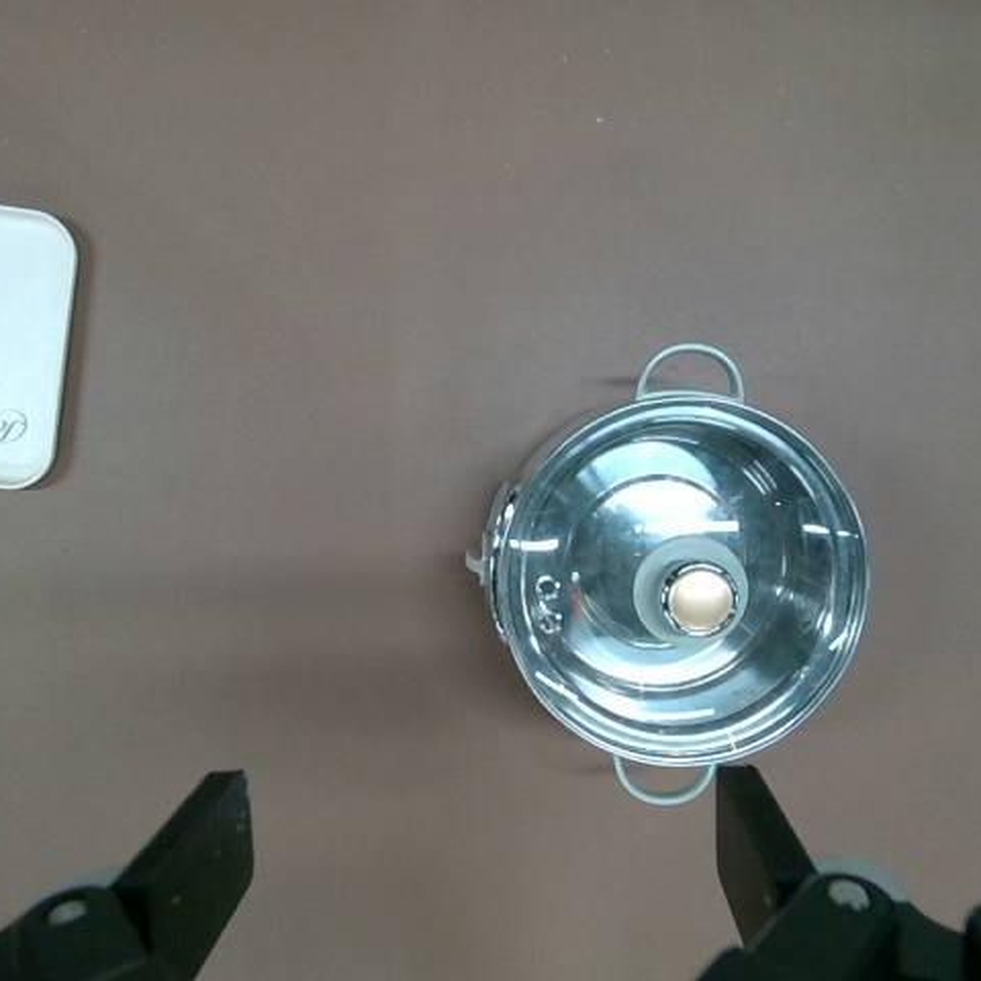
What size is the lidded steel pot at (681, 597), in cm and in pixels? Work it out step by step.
Real size ≈ 25.4 cm
Opposite edges: (551, 440), (808, 715)
Size in the image = √((808 - 551)² + (715 - 440)²) = 376 px
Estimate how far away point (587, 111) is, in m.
0.620
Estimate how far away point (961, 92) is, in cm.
62.2
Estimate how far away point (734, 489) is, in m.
0.596
